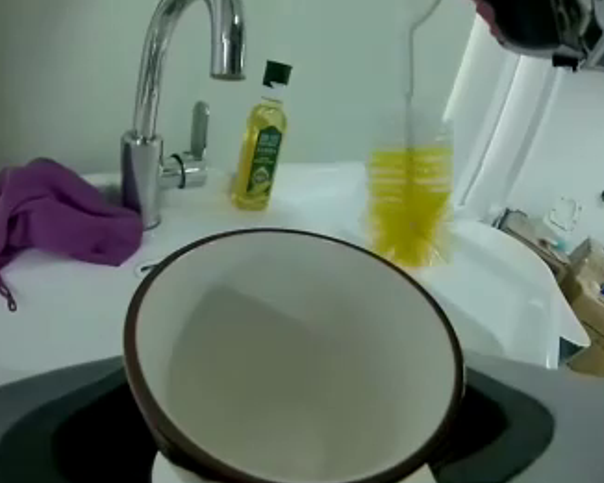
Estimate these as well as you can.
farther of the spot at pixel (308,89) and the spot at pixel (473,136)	the spot at pixel (473,136)
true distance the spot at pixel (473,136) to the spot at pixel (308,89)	95.5 cm
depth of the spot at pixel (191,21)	36.3 cm
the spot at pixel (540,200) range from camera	312.8 cm
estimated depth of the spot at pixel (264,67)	49.7 cm
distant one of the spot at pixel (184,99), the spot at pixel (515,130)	the spot at pixel (515,130)
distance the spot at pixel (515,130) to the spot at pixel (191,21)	231.3 cm
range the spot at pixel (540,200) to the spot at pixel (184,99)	432.6 cm
